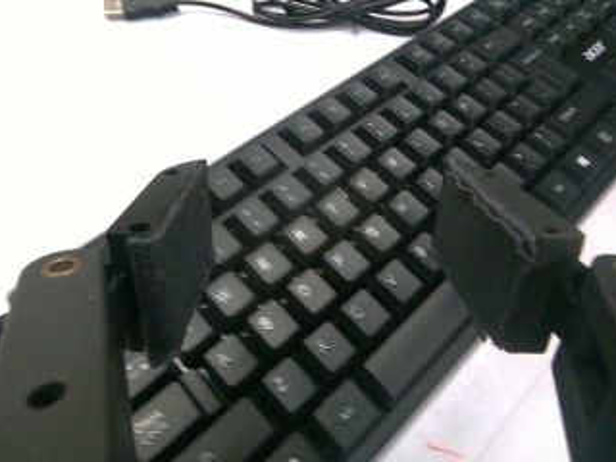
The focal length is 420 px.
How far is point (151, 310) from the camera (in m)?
0.081
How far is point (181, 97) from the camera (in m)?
0.229
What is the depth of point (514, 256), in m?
0.083
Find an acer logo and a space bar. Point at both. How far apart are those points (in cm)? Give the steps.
Acer logo: at (595, 51), depth ≈ 24.5 cm
Space bar: at (420, 339), depth ≈ 15.1 cm
Difference across the image ≈ 19.8 cm
Depth difference = 24.5 - 15.1 = 9.4 cm
Straight-line distance = √(difference across the image² + depth difference²) = √(19.8² + 9.4²) = 21.9 cm
